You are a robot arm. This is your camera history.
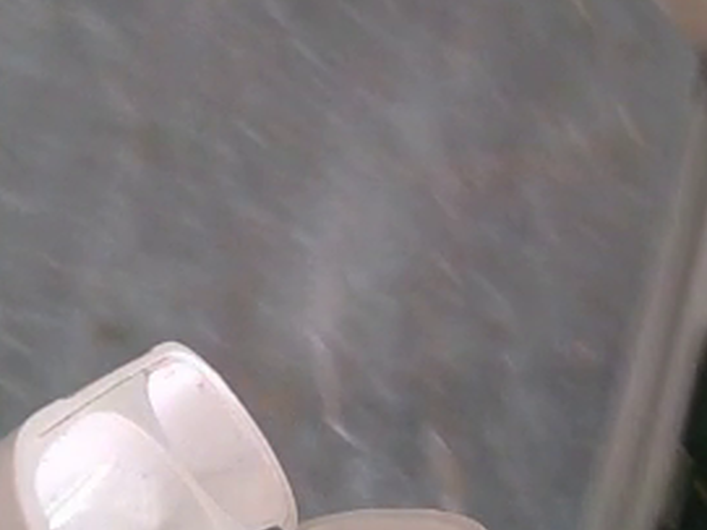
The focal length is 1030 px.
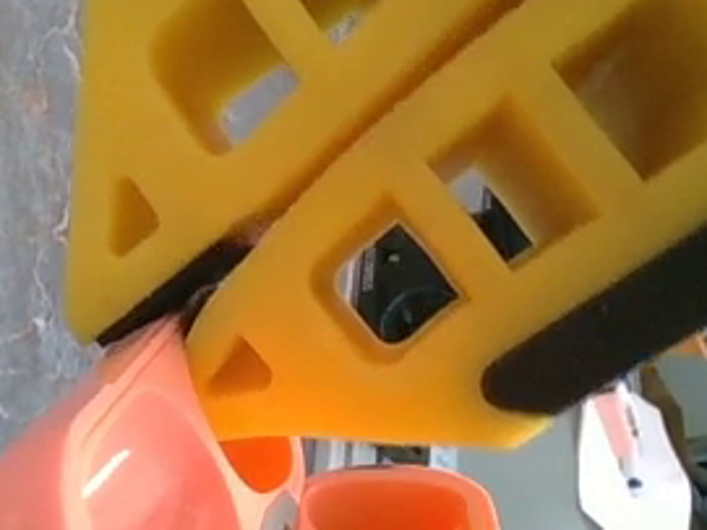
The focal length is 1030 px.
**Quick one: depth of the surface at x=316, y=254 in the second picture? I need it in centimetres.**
~7.7 centimeters

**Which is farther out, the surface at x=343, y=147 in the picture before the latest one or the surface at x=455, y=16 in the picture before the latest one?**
the surface at x=455, y=16 in the picture before the latest one

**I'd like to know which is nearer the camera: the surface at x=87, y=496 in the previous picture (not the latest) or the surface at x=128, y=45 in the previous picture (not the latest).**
the surface at x=87, y=496 in the previous picture (not the latest)

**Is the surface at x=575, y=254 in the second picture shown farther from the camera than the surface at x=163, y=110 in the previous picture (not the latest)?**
no

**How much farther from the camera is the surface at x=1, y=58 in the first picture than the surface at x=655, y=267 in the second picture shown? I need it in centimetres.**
25.3 centimeters

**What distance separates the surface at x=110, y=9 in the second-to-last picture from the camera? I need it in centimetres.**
~35.1 centimeters

